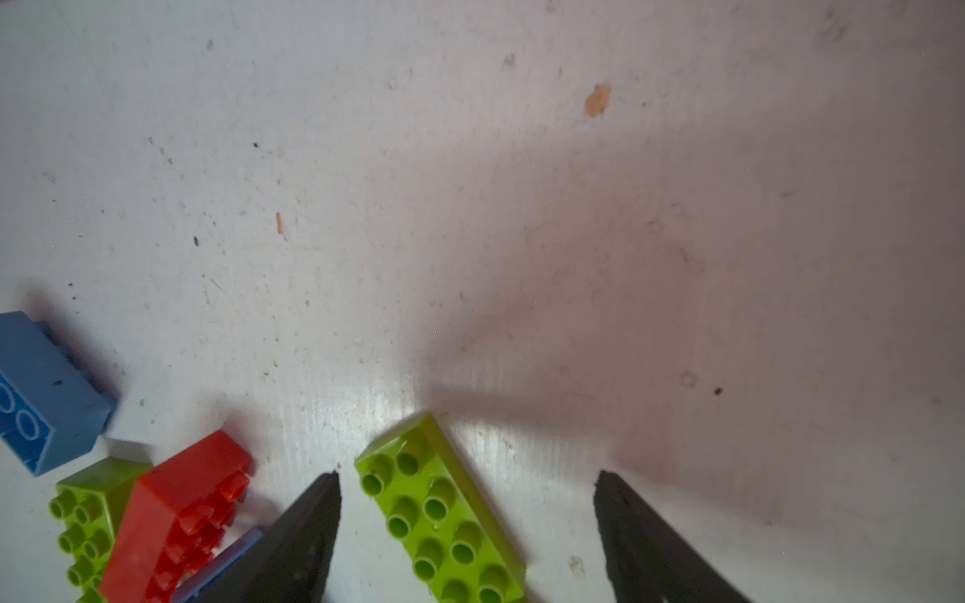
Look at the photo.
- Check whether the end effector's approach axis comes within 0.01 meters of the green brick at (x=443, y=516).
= No
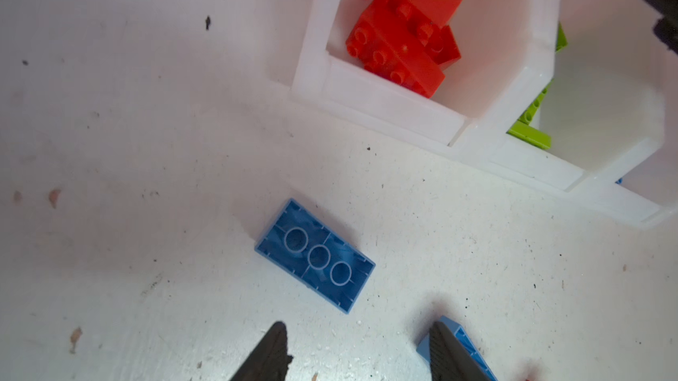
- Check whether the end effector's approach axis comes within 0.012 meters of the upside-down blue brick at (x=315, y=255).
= No
